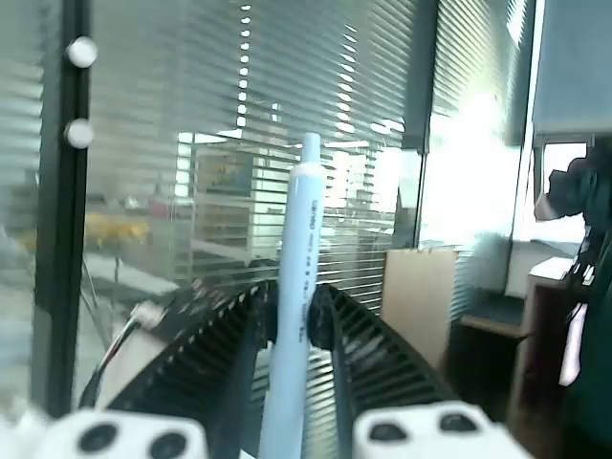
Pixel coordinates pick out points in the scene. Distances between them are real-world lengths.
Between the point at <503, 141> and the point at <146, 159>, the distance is 143 cm.
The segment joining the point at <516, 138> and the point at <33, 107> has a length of 173 cm.
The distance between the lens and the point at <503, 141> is 167 cm.
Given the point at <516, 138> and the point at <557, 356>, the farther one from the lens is the point at <516, 138>.
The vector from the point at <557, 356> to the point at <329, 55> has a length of 96 cm.
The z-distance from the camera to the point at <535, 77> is 184 cm.
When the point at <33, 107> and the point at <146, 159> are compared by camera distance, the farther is the point at <146, 159>.
